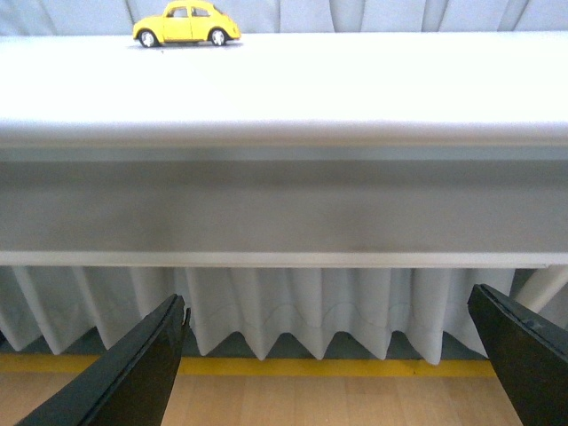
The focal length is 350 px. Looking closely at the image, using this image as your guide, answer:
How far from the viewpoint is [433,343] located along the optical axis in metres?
0.787

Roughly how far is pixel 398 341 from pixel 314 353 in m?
0.222

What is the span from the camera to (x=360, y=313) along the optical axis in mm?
821

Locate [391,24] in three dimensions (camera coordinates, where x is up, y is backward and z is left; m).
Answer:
(0.302, -0.549, -0.168)

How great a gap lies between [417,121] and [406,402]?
2.459 ft

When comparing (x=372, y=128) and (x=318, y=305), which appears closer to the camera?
(x=372, y=128)

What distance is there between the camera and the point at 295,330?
2.774 ft

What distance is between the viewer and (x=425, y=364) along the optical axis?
84.7 cm

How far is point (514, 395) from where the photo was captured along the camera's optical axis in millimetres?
83

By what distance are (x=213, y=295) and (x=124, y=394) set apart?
0.742 metres

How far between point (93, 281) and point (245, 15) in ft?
2.043

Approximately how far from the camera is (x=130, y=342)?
7.8 cm

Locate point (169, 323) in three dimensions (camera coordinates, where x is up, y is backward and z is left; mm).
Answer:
(-26, -88, 29)

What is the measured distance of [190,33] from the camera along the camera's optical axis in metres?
0.447

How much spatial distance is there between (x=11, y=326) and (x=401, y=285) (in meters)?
0.919

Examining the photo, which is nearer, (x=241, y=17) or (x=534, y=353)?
(x=534, y=353)

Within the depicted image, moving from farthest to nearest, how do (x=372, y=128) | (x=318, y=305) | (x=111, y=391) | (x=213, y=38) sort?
(x=318, y=305) > (x=213, y=38) > (x=372, y=128) > (x=111, y=391)

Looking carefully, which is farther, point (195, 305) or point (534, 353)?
point (195, 305)

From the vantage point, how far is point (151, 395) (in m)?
0.079

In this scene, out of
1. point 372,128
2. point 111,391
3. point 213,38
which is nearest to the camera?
point 111,391

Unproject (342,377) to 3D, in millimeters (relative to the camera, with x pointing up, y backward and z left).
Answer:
(-378, -829, -136)

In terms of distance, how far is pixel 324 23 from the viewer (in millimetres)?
511

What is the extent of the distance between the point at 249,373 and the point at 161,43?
714 millimetres
